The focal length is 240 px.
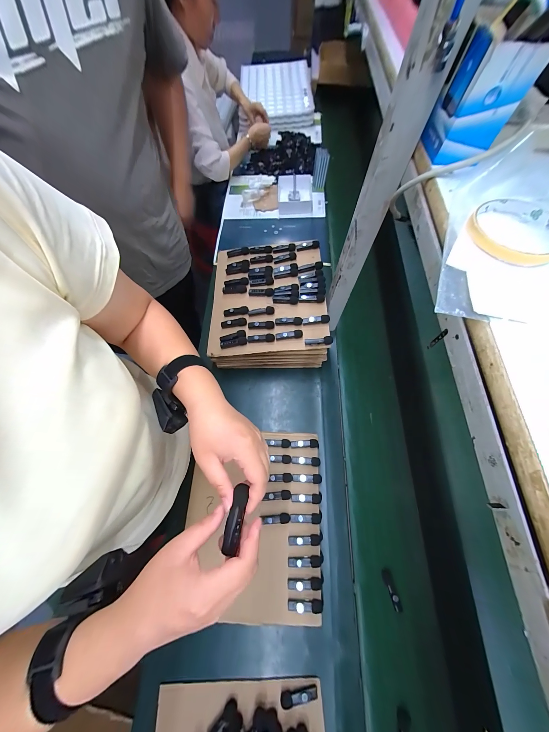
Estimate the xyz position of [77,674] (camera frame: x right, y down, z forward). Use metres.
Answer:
(-0.160, 0.251, 0.192)

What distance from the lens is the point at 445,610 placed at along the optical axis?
20.47 inches

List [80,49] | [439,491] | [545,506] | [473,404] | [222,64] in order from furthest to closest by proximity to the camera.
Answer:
[222,64] > [439,491] > [80,49] > [473,404] > [545,506]

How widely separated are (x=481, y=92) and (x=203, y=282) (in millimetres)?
1553

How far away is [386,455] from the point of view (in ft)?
2.333

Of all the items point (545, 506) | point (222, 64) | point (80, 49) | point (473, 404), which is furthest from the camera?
point (222, 64)

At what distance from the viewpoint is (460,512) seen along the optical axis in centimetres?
62.3

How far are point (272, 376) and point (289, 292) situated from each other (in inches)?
9.23

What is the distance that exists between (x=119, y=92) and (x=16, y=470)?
590 millimetres

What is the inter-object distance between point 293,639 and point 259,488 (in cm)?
45.2

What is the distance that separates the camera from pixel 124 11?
376 millimetres

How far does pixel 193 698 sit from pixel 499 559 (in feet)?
2.250

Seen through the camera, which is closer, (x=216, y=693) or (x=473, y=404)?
(x=473, y=404)

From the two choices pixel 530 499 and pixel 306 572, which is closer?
pixel 530 499

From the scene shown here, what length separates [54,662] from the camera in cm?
19.4

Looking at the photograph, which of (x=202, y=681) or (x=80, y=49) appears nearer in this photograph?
(x=80, y=49)

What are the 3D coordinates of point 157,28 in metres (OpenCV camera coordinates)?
(-0.230, -0.660, 0.463)

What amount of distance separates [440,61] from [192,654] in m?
0.929

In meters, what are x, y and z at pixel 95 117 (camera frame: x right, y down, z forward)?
(-0.302, -0.421, 0.400)

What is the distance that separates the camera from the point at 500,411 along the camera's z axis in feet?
0.577

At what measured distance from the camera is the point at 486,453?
0.620 feet

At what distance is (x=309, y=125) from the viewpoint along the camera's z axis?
1.111m

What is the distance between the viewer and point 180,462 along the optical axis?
0.430 metres
